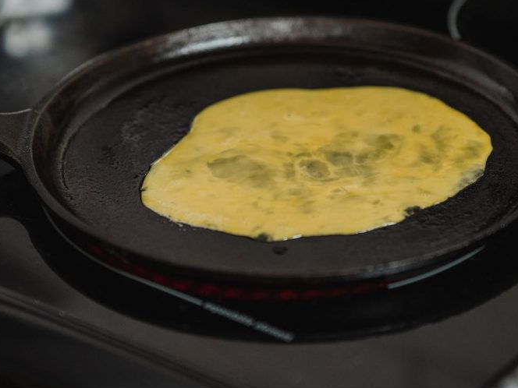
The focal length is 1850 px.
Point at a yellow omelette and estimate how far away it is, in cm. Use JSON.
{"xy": [315, 160], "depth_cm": 90.2}
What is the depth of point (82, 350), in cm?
79.2
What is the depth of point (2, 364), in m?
0.805
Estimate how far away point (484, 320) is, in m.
0.805
